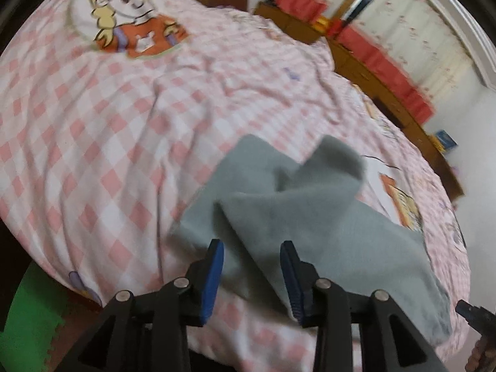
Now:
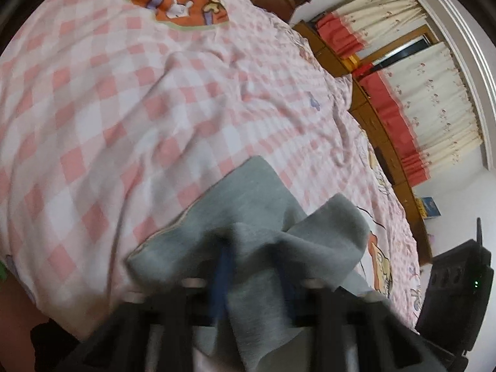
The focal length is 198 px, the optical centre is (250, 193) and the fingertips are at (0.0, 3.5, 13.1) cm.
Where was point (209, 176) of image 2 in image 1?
[215, 158]
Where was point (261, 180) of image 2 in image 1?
[256, 150]
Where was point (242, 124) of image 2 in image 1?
[230, 114]
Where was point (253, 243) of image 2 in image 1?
[259, 195]
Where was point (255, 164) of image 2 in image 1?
[248, 140]
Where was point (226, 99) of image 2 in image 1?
[210, 100]
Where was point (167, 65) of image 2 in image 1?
[155, 90]
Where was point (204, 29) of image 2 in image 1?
[172, 50]
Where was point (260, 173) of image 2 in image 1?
[254, 146]
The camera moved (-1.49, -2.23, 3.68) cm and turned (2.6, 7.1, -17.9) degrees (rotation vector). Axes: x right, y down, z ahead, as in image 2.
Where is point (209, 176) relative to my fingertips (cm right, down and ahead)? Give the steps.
Same point in image 1: (215, 158)
Lens distortion: small
Corrected for the turn = (215, 158) rotated by (-2.6, -7.1, 17.9) degrees = (201, 153)
Parallax in y = 153 - 176 = -23 px
Pixels from centre = 153 - 193 = -40 px
Depth = (focal length · move down - pixels from centre · move ahead) / parallax = (198 · (-2.23) - (-40) · 3.68) / (-23) = (-441.54 - (-147.2)) / (-23) = -294.34 / (-23) = 12.8 cm
Right of the camera = (x - centre x) · depth / focal length = (209 - 250) · 12.8 / 198 = -2.7 cm
Down from the camera = (y - centre y) · depth / focal length = (176 - 193) · 12.8 / 198 = -1.1 cm
From the fingertips = (right, down, depth) - fingertips = (-2.7, -1.1, 12.8) - (0.0, 3.5, 13.1) = (-2.7, -4.6, -0.3) cm
Between the fingers? no
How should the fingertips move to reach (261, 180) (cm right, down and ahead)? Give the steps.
Same point in image 1: (256, 150)
Lens distortion: small
Corrected for the turn = (256, 150) rotated by (-2.6, -7.1, 17.9) degrees = (243, 159)
Parallax in y = 159 - 180 = -21 px
Pixels from centre = 159 - 193 = -34 px
Depth = (focal length · move down - pixels from centre · move ahead) / parallax = (198 · (-2.23) - (-34) · 3.68) / (-21) = (-441.54 - (-125.12)) / (-21) = -316.42 / (-21) = 15.1 cm
Right of the camera = (x - centre x) · depth / focal length = (261 - 250) · 15.1 / 198 = 0.8 cm
Down from the camera = (y - centre y) · depth / focal length = (180 - 193) · 15.1 / 198 = -1.0 cm
From the fingertips = (right, down, depth) - fingertips = (0.8, -1.0, 15.1) - (0.0, 3.5, 13.1) = (0.8, -4.5, 2.0) cm
Between the fingers? no
